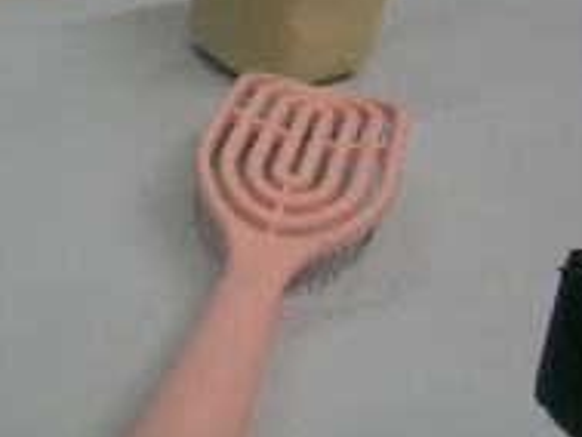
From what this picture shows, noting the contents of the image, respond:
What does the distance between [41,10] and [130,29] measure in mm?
61

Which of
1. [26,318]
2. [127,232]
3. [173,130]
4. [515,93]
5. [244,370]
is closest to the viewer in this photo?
[244,370]

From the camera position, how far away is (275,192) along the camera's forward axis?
0.24 metres

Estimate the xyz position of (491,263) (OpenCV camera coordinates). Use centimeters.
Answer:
(7.5, 1.8, 28.1)

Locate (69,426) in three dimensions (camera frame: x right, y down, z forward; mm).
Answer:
(-64, 61, 185)

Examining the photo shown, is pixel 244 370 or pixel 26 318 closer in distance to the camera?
pixel 244 370

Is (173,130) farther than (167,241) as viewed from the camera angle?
Yes

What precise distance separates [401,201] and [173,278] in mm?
112

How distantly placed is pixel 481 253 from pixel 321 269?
0.07 meters

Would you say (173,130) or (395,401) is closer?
(395,401)

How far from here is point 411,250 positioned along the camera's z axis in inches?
10.95

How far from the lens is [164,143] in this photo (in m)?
0.31

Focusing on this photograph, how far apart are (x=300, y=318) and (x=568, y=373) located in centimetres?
15.0

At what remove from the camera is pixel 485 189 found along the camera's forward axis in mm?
321

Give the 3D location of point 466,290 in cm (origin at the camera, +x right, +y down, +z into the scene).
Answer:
(6.3, 2.7, 26.6)

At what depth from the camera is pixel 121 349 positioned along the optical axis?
211 millimetres

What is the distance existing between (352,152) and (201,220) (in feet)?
0.21

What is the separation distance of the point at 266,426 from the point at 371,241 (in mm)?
101

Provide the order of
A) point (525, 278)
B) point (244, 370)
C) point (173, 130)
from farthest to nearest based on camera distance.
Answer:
point (173, 130) > point (525, 278) > point (244, 370)

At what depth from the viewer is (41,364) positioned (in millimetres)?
199

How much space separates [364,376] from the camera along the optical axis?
223 millimetres

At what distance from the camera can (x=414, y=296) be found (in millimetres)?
257

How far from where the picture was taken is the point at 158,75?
35.7 centimetres
